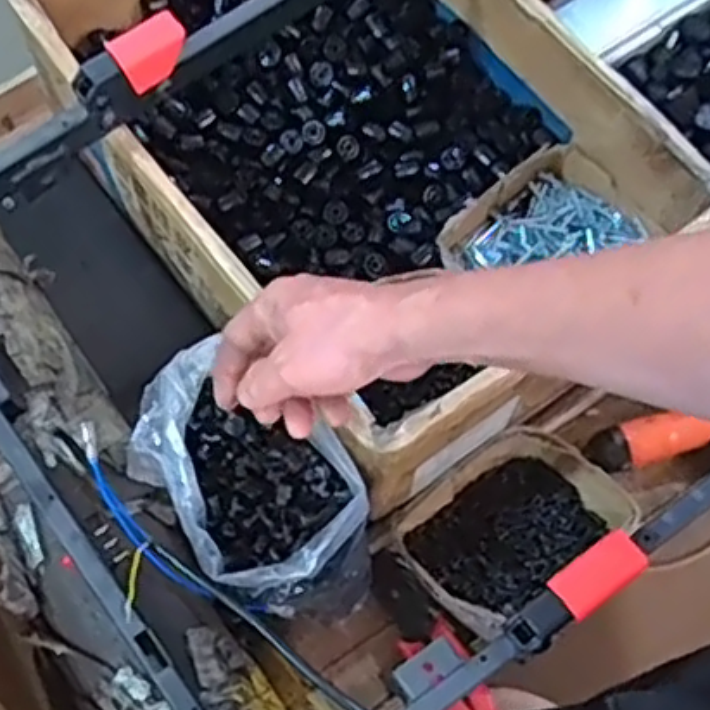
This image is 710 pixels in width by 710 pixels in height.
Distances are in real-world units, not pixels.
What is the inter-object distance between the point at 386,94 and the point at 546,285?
0.478m

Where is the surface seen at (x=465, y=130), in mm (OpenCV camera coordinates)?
(98, -200, 914)

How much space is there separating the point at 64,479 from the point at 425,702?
0.276 m

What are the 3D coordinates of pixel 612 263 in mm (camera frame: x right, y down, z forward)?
(121, -42, 476)

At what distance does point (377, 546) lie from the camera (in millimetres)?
808

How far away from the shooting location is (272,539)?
658 mm

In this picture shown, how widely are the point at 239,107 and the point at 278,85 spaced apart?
0.042 m

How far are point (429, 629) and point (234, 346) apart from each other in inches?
13.08

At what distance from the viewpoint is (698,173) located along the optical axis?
766 mm

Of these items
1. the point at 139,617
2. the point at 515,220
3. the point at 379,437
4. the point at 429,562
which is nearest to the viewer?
the point at 139,617

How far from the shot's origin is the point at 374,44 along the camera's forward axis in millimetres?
927

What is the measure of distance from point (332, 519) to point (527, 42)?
45.8 centimetres

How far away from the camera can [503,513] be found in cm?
81.8

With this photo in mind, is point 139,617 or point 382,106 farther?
point 382,106

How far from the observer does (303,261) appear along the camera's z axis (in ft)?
2.853

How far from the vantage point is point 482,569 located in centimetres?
78.8

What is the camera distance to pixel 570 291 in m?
0.486

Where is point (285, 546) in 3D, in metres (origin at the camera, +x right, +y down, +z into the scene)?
(-0.048, 0.133, 0.655)

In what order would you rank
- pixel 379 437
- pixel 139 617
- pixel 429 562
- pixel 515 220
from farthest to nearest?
1. pixel 515 220
2. pixel 429 562
3. pixel 379 437
4. pixel 139 617

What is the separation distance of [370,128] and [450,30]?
115mm

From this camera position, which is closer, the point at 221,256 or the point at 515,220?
the point at 221,256

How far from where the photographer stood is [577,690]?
1313mm

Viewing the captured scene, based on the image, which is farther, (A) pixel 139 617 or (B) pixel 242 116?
(B) pixel 242 116
